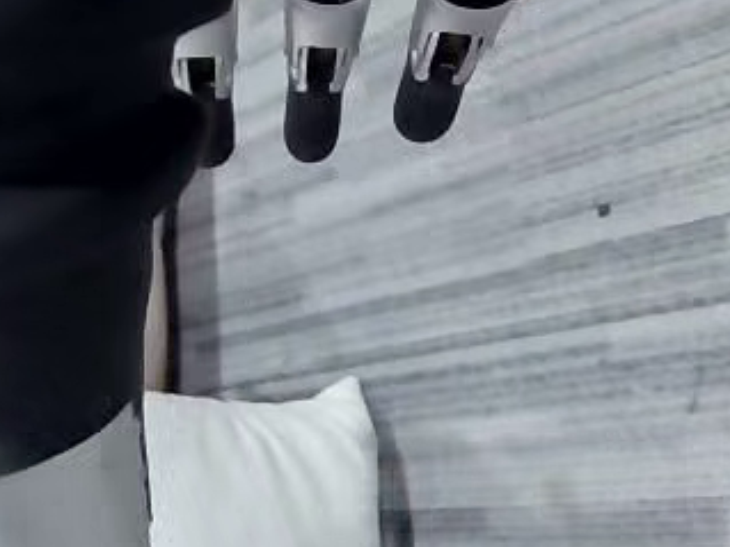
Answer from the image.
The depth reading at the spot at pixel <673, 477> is 52.5 cm.
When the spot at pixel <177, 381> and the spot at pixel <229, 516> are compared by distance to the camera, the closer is the spot at pixel <229, 516>.
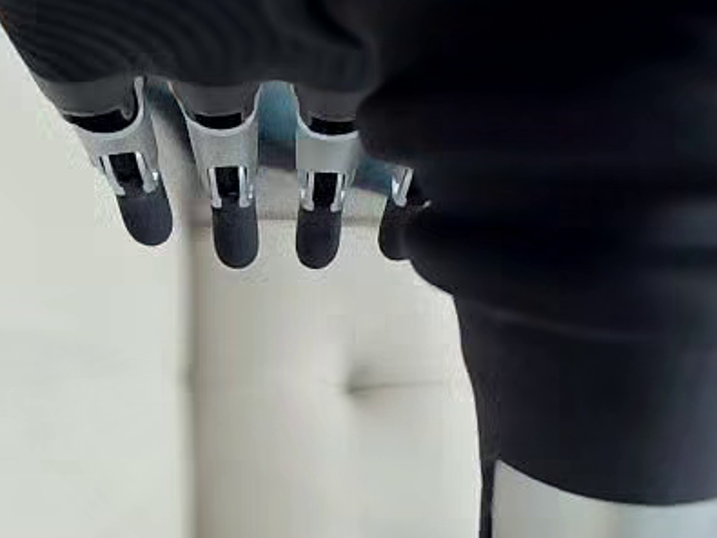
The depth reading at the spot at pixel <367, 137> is 6.5 cm.
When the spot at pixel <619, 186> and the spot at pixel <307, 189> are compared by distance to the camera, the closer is the spot at pixel <619, 186>.
